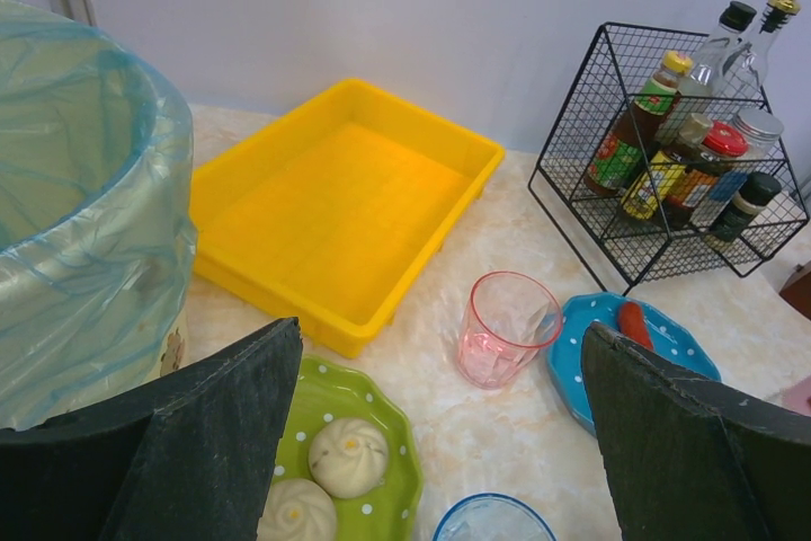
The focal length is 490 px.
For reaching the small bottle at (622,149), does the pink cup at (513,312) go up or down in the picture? up
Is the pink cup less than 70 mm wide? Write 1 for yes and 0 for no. 0
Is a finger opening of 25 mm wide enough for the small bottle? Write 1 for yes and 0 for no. 0
